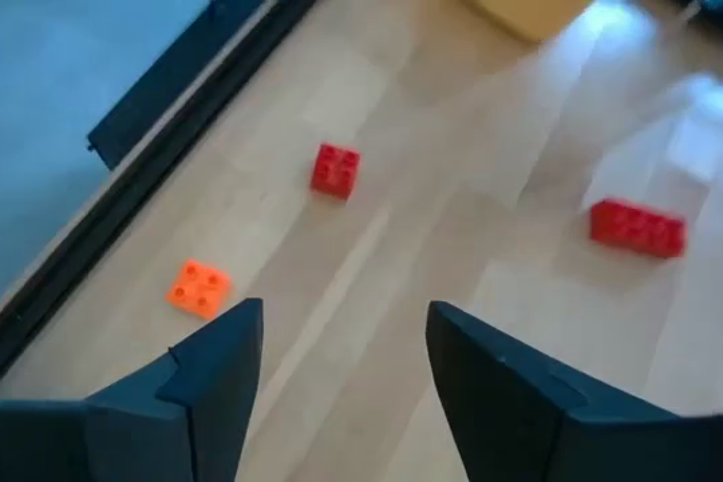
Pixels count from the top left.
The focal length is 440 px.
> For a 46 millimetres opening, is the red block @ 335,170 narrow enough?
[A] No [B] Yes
[B] Yes
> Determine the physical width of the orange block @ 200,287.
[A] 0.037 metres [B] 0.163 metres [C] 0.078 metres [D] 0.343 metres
[A] 0.037 metres
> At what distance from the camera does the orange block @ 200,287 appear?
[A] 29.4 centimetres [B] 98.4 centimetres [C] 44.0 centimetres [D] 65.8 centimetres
[A] 29.4 centimetres
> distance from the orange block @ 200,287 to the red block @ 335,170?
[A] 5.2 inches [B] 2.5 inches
[A] 5.2 inches
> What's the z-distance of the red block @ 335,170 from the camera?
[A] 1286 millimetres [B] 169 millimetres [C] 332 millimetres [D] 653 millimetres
[C] 332 millimetres
